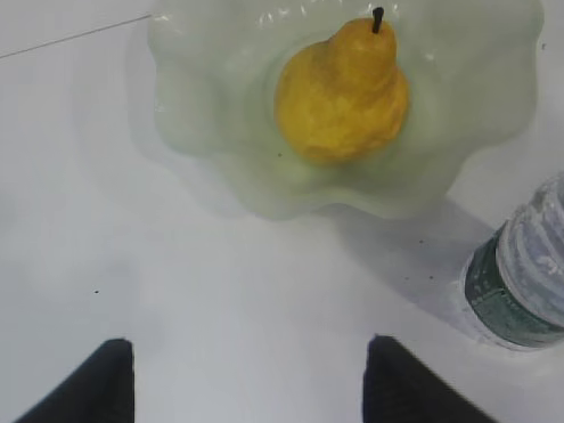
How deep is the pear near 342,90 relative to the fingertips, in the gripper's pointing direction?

The along-axis distance from the fingertips to the pear near 342,90 works out to 193 mm.

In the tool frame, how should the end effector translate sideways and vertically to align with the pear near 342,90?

The alignment correction needed for the pear near 342,90 in the gripper frame is 50 mm right and 37 mm up.

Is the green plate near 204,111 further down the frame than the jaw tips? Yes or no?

No.

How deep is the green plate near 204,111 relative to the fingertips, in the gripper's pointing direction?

The along-axis distance from the fingertips to the green plate near 204,111 works out to 245 mm.

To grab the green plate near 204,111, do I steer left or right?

Aligning the TCP with the green plate near 204,111 requires a shift to the left.

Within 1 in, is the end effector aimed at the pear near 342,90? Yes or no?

no

